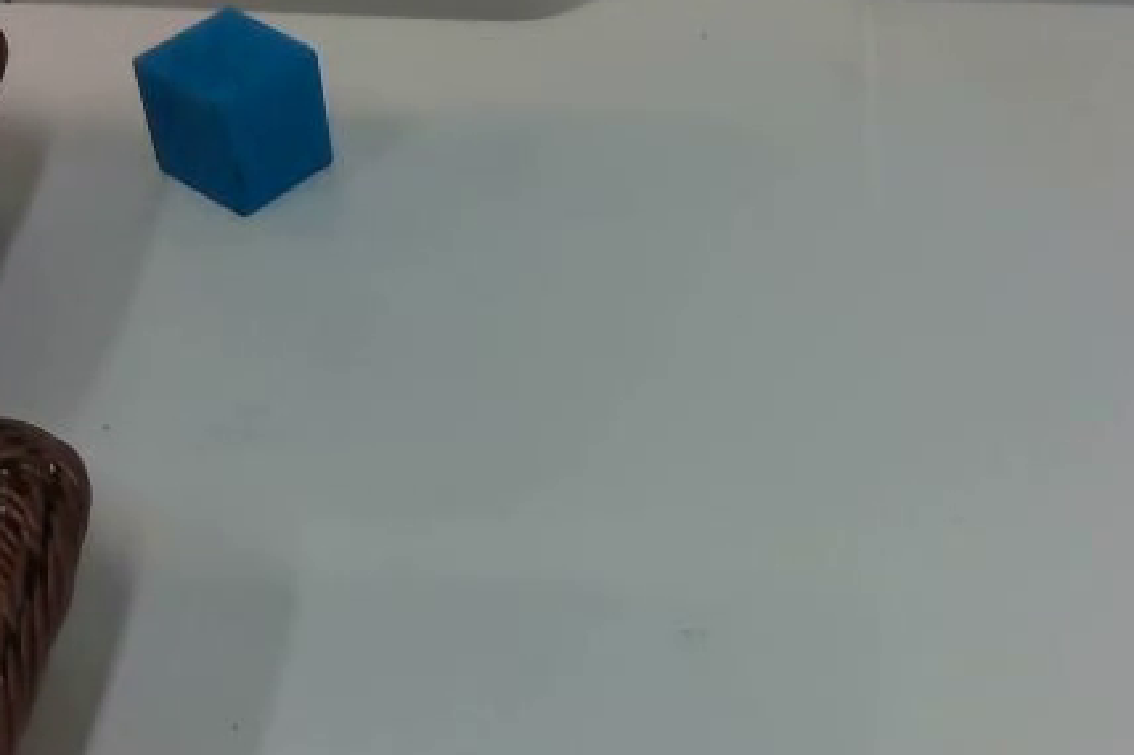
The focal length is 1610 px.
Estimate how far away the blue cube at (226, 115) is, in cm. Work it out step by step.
Actual size: about 7.4 cm
Endpoints: (157, 155), (319, 64)
Size in pixels = sqrt((319 - 157)^2 + (155 - 64)^2) = 186 px
Depth = focal length * actual size / size in pixels = 1610 * 7.4 / 186 = 64.1 cm
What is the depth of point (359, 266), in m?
0.609
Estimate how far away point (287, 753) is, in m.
0.466
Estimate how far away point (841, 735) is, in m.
0.470
